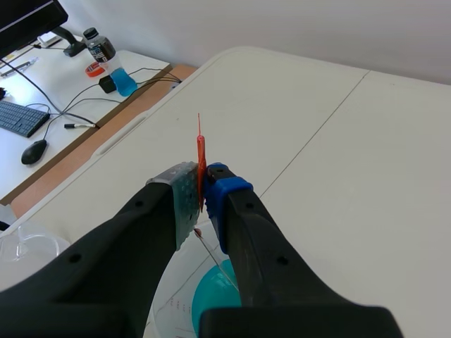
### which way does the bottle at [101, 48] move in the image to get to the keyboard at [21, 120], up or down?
Down

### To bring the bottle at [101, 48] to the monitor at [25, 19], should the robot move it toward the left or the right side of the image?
Left

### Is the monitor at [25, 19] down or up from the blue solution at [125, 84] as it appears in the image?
Up

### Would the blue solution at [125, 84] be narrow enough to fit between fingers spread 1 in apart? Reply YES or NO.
NO

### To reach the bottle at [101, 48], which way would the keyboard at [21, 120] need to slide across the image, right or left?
Right

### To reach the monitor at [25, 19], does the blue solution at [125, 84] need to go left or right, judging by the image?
Left

